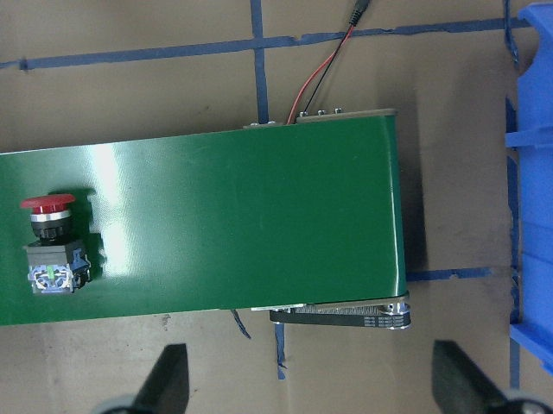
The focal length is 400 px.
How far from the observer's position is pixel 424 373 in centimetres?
41.7

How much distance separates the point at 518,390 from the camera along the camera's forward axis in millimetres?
414

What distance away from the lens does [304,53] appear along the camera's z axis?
388 millimetres

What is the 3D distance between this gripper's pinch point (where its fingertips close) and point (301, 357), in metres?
0.279

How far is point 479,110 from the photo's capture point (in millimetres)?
388

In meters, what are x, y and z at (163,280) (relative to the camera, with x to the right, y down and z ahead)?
(-0.098, 0.063, 0.343)

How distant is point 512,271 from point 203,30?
0.388 meters

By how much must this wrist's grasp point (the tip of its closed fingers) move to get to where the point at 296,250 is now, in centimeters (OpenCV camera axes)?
(0.4, -2.1, 17.7)

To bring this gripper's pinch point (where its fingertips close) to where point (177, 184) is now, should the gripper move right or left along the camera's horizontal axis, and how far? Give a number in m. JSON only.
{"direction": "left", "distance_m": 0.096}

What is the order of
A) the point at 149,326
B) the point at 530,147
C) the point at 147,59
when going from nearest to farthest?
the point at 530,147 → the point at 147,59 → the point at 149,326

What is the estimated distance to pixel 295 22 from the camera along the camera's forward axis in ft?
1.266

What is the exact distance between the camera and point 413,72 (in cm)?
38.7

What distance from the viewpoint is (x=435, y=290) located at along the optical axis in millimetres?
407

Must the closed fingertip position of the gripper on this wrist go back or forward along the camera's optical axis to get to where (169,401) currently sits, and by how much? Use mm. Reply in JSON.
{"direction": "back", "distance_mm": 38}

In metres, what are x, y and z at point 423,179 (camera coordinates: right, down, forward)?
(0.143, -0.027, 0.397)

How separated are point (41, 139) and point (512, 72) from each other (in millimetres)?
469

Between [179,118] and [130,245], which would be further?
[179,118]

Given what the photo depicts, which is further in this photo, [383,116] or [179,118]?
[179,118]

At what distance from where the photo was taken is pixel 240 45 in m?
0.390

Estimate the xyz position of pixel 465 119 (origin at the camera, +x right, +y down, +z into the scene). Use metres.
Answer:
(0.181, -0.085, 0.389)

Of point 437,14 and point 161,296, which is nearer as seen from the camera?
point 161,296

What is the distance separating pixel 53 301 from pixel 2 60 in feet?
0.811

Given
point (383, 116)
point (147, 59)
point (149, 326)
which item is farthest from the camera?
point (149, 326)

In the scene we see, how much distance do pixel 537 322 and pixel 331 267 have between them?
8.31 inches

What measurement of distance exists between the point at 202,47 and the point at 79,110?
0.139m

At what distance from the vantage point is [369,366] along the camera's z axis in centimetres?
41.8

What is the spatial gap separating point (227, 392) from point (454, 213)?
11.75 inches
